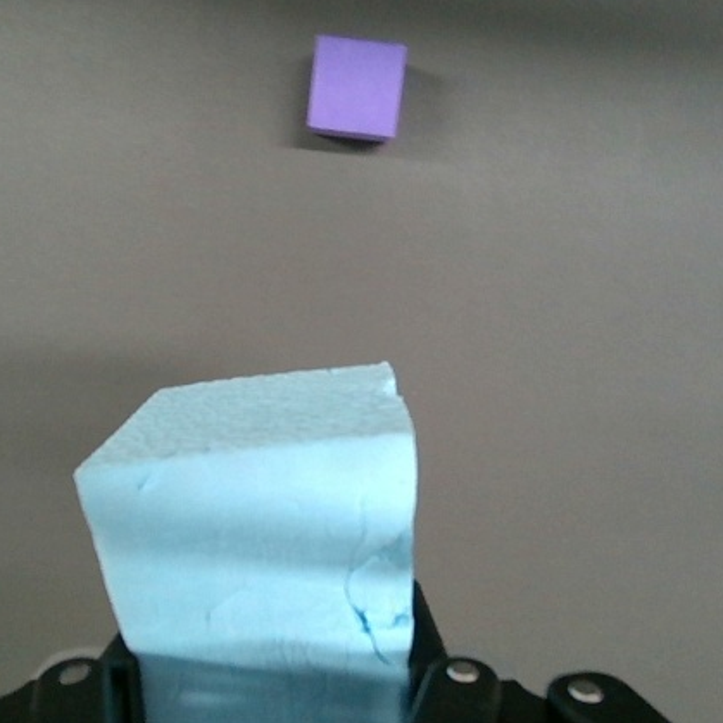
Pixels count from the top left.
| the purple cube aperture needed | 65 mm |
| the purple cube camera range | 461 mm |
